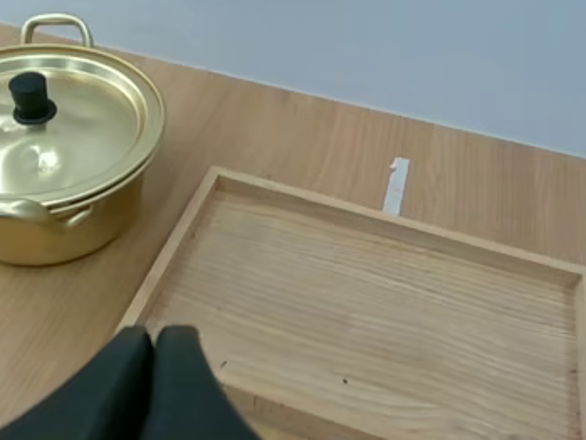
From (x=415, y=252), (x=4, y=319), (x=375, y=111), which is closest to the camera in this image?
(x=4, y=319)

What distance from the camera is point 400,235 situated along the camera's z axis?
432 millimetres

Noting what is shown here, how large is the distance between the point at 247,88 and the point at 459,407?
0.984 feet

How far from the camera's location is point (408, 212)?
1.521 ft

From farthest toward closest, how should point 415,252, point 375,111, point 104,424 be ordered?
point 375,111, point 415,252, point 104,424

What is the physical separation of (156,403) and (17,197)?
0.268 metres

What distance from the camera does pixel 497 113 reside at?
54.2 cm

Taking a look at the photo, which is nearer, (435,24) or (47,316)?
(47,316)

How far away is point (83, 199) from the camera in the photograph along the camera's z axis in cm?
34.2

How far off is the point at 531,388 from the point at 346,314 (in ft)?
0.348

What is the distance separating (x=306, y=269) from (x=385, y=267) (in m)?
0.050

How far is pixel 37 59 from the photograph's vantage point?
0.408 metres

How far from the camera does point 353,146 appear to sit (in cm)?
50.2

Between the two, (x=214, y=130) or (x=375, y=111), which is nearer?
(x=214, y=130)

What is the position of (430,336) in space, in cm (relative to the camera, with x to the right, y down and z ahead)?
(7.8, 6.6, 38.7)

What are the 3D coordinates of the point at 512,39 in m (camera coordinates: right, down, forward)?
(0.164, -0.135, 0.494)

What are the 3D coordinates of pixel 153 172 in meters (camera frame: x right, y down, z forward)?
(-0.100, -0.034, 0.458)

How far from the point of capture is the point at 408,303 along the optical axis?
15.78 inches

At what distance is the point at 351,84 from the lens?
1.837 ft

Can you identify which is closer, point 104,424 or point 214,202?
point 104,424

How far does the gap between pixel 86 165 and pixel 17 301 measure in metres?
0.093

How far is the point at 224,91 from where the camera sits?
0.530 metres

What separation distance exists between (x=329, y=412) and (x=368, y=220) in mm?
140
